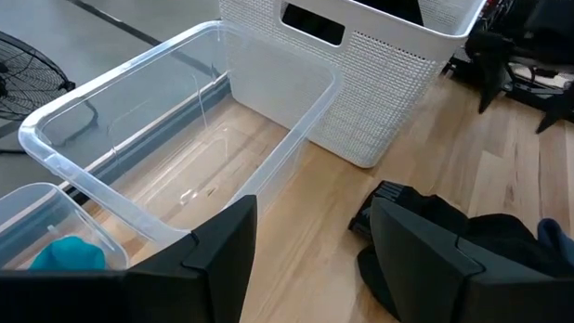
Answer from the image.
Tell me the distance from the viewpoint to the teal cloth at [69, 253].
29.6 cm.
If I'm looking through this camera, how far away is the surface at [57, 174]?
22.8 cm.
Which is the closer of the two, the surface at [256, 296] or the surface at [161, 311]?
The surface at [161, 311].
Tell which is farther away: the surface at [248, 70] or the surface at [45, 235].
The surface at [248, 70].
